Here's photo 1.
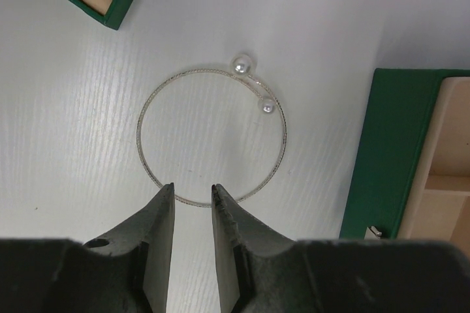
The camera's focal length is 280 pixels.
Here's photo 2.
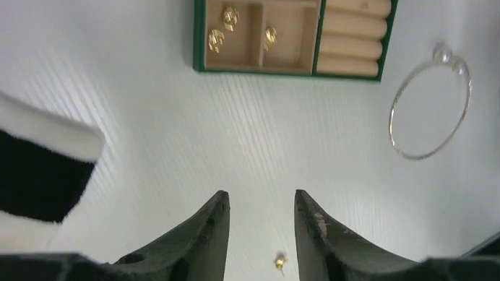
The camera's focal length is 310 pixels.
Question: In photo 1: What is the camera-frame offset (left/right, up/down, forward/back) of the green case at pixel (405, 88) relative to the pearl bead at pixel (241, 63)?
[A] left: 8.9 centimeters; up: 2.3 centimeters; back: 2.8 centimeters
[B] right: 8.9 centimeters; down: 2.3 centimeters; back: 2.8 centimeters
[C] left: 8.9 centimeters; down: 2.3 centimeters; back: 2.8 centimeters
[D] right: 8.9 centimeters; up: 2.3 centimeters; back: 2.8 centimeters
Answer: B

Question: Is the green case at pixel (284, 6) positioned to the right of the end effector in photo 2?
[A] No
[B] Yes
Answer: B

